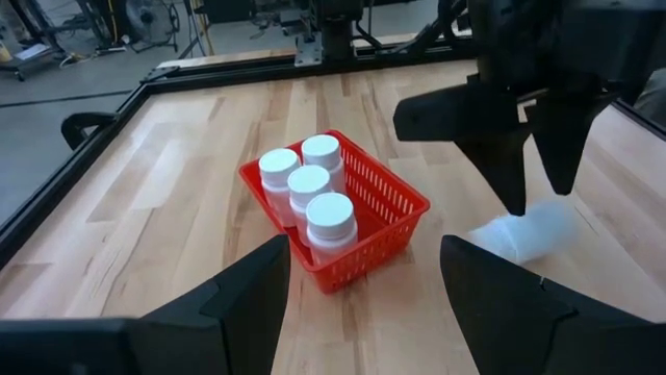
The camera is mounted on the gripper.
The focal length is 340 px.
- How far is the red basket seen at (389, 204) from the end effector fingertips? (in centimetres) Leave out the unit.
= 20.5
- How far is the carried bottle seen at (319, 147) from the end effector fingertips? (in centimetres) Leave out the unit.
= 21.4
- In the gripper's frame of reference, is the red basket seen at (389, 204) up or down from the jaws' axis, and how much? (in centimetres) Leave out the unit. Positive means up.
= -6.3
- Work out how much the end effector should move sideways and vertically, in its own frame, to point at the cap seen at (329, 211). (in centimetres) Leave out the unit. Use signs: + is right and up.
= (-1.6, -4.4)
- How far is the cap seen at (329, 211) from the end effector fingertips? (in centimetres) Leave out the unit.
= 14.0
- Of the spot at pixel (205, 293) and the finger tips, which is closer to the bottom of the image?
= the spot at pixel (205, 293)
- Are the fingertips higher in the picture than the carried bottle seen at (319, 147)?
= no
